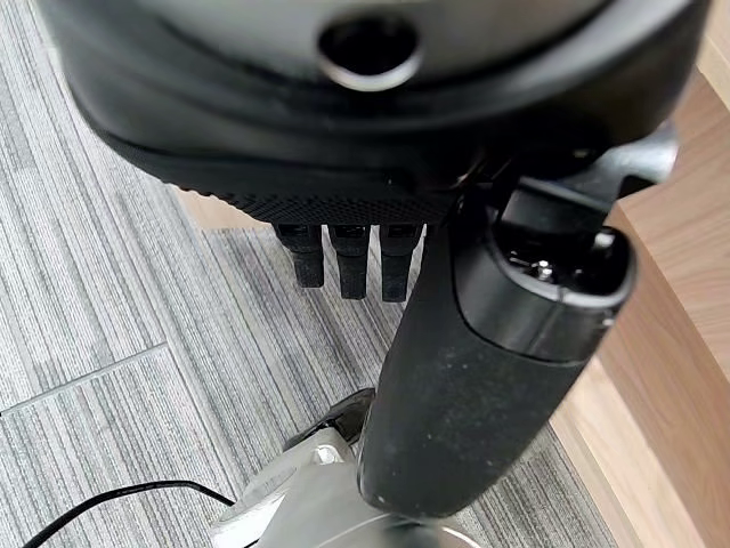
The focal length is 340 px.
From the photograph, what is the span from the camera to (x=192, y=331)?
533mm

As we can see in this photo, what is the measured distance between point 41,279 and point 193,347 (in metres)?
0.243

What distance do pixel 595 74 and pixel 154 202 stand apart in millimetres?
660

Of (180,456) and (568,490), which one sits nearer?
(180,456)

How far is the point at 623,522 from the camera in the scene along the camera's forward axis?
527mm

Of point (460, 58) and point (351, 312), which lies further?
point (351, 312)

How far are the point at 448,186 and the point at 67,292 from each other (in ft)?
2.165

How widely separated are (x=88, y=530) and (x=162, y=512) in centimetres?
9.5

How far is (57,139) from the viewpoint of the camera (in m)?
0.555

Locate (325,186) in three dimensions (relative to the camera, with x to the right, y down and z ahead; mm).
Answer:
(-10, -18, 63)

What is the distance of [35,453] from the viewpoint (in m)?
0.465

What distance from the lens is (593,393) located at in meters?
0.540

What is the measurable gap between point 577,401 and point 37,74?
1.035m

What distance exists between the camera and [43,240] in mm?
522

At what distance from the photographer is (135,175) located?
0.565 metres

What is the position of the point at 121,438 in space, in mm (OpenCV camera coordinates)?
(-370, 216, 490)

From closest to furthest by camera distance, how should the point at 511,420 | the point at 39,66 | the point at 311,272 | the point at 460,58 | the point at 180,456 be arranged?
1. the point at 460,58
2. the point at 511,420
3. the point at 311,272
4. the point at 180,456
5. the point at 39,66

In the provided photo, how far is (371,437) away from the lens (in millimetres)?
98

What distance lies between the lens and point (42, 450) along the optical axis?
0.468 m

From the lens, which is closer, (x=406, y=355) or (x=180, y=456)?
(x=406, y=355)

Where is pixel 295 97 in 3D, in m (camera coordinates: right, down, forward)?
(-0.012, -0.026, 0.047)

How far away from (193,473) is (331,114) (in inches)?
23.53

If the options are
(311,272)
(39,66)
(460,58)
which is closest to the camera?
(460,58)
